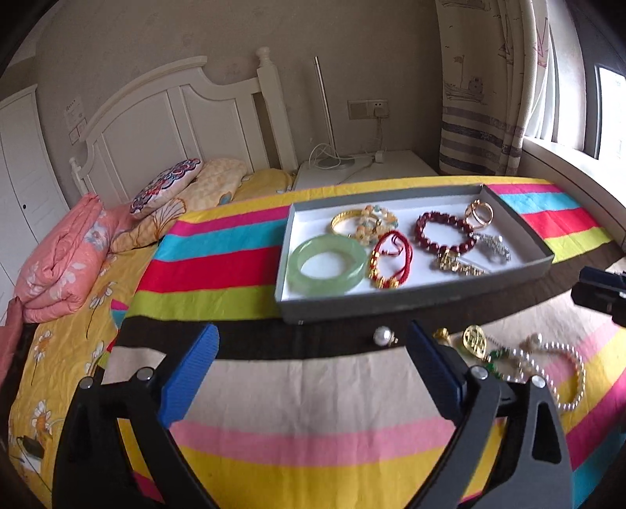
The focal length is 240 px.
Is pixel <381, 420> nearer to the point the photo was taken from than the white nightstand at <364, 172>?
Yes

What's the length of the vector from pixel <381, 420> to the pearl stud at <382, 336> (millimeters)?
64 millimeters

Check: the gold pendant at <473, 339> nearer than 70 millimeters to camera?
No

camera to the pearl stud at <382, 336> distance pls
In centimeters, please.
16.8 centimeters

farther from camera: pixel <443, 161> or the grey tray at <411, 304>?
Pixel <443, 161>

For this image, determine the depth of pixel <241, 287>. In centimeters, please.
25.1 centimeters

